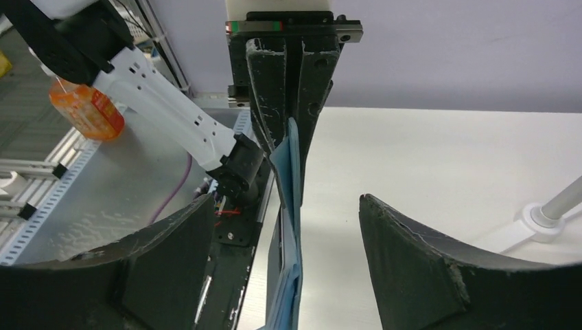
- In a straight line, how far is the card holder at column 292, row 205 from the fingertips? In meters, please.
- 0.014 m
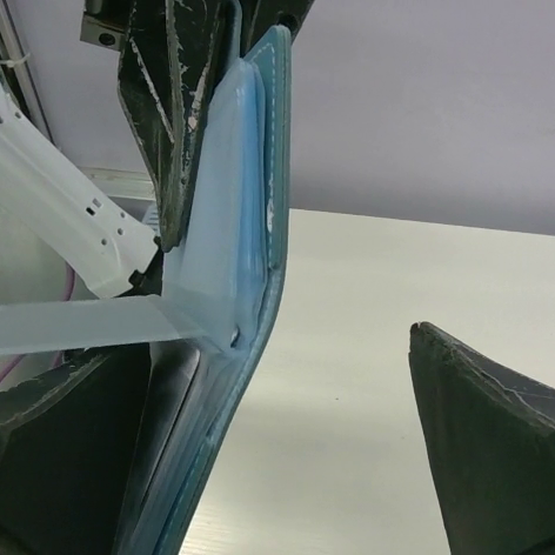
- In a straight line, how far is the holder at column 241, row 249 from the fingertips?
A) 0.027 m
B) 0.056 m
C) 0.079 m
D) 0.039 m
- D)
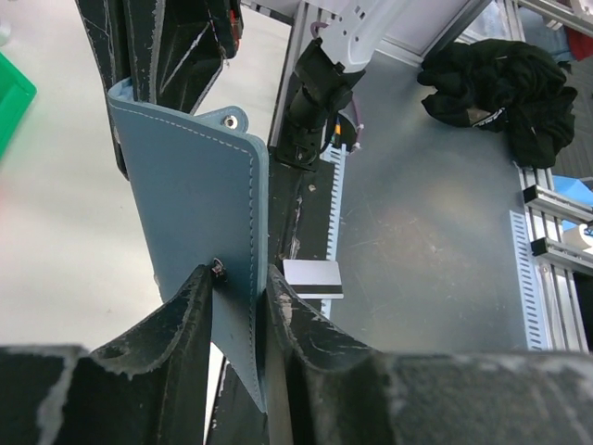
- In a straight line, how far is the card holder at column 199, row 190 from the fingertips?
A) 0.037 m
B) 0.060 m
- A)
